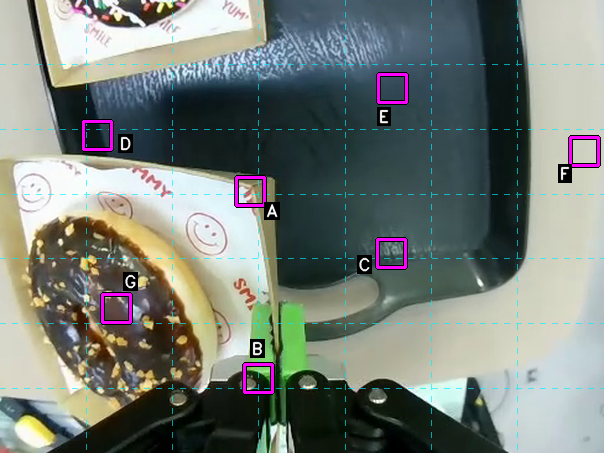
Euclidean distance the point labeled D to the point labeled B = 222 mm
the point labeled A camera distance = 137 mm
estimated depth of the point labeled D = 266 mm
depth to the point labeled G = 140 mm
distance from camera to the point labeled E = 258 mm
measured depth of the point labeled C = 304 mm
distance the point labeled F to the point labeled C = 160 mm
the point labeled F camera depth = 275 mm
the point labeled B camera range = 107 mm
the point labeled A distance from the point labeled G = 60 mm
